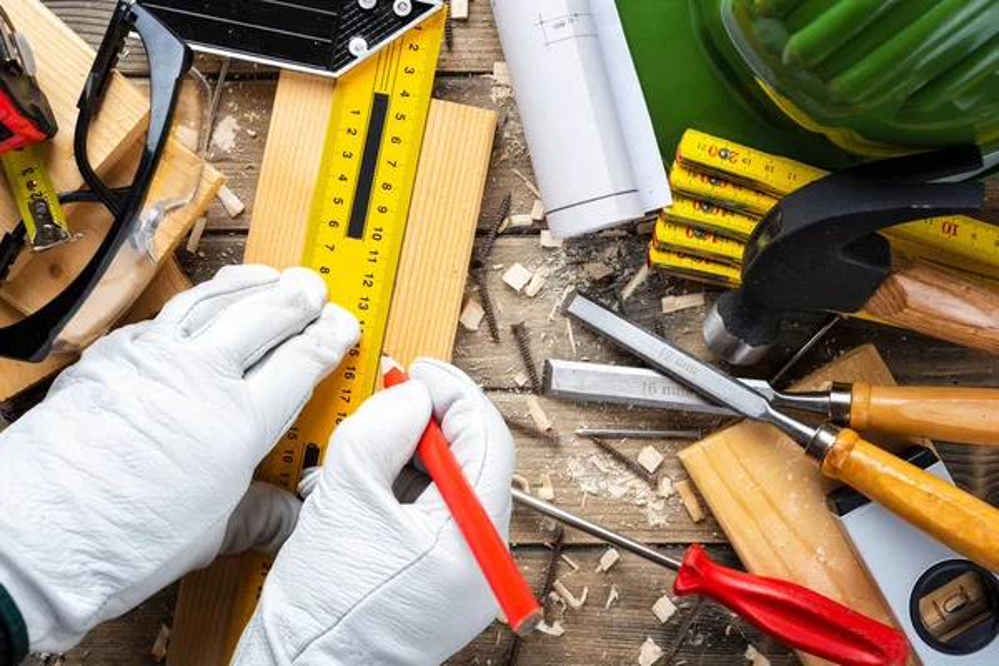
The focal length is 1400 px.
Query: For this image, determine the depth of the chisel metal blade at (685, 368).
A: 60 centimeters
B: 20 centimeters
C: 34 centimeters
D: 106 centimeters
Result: A
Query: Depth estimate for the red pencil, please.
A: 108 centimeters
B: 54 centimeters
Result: B
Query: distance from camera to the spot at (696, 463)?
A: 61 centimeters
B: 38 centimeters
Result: A
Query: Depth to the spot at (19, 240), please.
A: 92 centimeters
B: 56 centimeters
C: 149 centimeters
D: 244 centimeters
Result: B
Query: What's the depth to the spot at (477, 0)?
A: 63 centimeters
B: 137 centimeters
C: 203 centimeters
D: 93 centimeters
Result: A
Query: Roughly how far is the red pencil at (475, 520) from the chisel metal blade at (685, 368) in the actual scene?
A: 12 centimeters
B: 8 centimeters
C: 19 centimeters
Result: A
